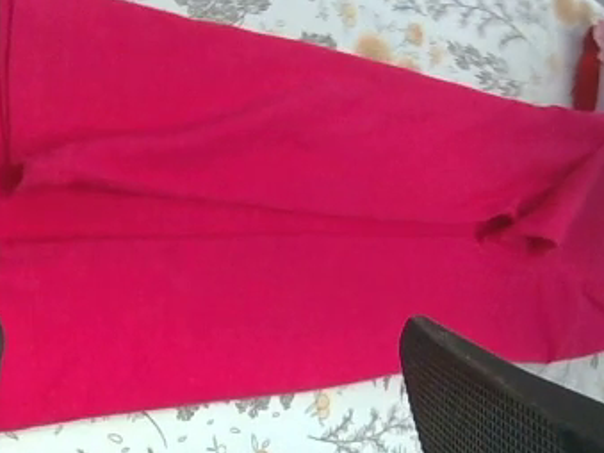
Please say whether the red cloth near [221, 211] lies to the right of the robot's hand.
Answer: yes
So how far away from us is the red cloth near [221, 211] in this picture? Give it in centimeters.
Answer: 42.6 cm
